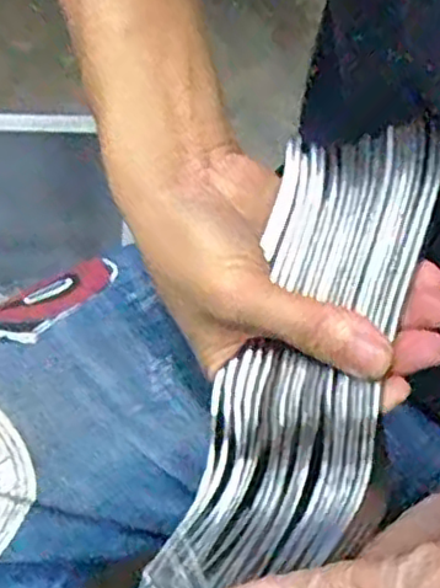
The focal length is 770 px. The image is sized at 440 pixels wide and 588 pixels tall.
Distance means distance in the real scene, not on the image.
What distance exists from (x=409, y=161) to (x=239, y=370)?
112 mm

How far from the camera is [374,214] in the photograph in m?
0.333

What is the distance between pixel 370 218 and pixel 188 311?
0.087 metres

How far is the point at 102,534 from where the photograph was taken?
1.296ft

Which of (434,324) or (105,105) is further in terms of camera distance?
(105,105)

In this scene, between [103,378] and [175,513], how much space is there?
0.085 m

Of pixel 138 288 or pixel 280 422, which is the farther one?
pixel 138 288

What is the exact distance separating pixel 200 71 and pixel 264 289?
113mm

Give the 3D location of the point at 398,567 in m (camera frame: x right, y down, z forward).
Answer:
(0.058, 0.088, 0.242)

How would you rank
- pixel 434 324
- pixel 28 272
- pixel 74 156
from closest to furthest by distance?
pixel 434 324 < pixel 74 156 < pixel 28 272

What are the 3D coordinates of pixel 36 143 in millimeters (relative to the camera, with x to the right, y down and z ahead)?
(-188, -152, 804)

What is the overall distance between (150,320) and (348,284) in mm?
128

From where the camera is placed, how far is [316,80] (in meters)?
0.443

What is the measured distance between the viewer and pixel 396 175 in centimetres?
33.2

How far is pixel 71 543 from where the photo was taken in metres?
0.390

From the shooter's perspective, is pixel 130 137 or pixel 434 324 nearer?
pixel 434 324

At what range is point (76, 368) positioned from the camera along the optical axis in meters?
0.392

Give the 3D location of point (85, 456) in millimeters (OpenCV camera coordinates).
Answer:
(-69, 83, 386)

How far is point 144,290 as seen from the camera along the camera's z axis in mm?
423

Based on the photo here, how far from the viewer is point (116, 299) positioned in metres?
0.418

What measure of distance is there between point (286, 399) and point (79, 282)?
6.66 inches

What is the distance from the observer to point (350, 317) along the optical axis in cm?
29.9

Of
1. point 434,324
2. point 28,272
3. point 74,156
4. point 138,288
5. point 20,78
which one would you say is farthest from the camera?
point 20,78
